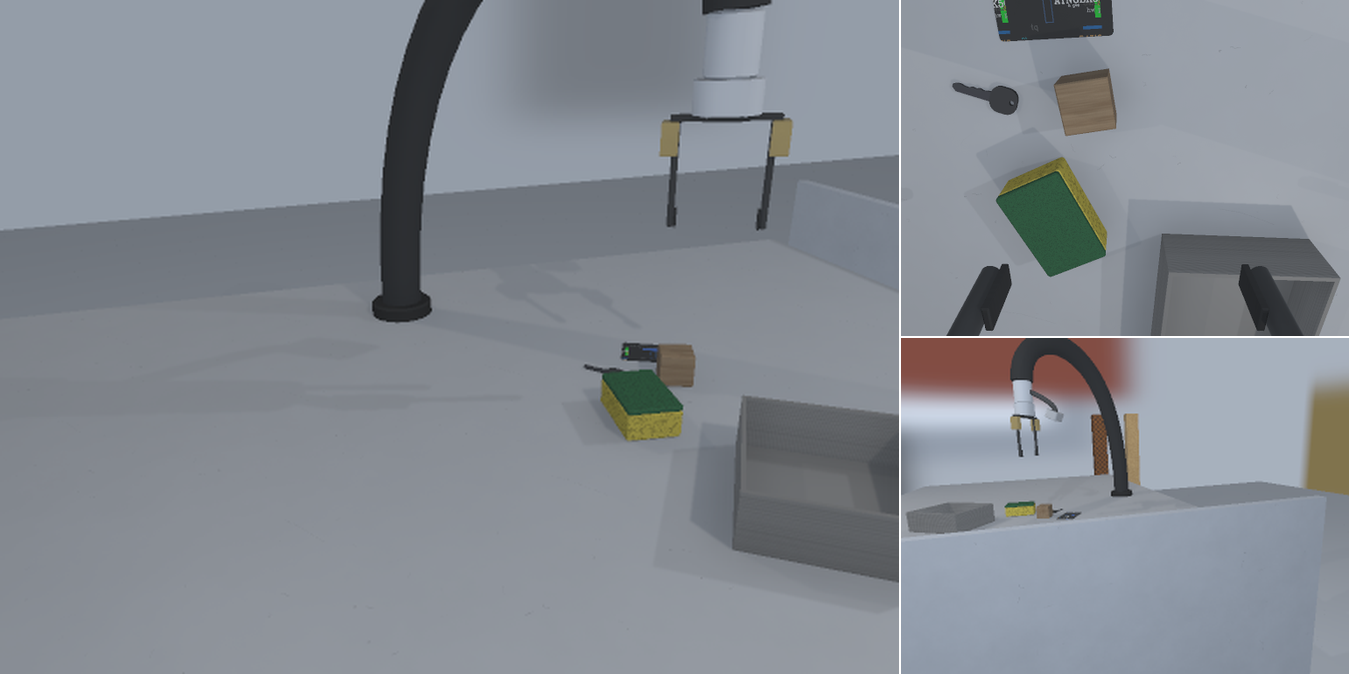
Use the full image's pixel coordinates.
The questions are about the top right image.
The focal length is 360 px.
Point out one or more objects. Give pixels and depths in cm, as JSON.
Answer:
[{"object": "key", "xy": [993, 97], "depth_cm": 28.4}, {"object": "cube", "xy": [1085, 102], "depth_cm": 25.2}, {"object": "sponge", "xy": [1054, 217], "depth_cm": 29.3}, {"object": "bin", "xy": [1224, 295], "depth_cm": 37.2}]

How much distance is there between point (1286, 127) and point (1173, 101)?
0.100m

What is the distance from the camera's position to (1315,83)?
0.936 feet

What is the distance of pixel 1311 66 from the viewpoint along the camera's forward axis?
0.918 feet

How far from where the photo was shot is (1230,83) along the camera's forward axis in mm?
285

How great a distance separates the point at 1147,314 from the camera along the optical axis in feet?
1.267

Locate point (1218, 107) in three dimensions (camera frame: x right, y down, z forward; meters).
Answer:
(0.076, -0.050, 0.293)

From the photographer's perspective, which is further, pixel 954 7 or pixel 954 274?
pixel 954 274

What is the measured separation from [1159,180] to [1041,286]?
169mm

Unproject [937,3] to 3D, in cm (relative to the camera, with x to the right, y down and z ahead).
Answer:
(-13.6, -12.0, 25.9)

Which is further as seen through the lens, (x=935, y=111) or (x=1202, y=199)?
(x=1202, y=199)

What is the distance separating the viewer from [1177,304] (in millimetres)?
376

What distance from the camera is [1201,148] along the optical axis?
30.7cm

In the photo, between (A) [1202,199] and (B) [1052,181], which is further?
(A) [1202,199]

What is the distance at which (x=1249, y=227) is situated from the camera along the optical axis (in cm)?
34.1

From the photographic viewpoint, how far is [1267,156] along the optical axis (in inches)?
12.24

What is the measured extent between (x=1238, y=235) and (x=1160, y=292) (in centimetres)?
9.3

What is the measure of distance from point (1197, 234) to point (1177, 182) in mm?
61
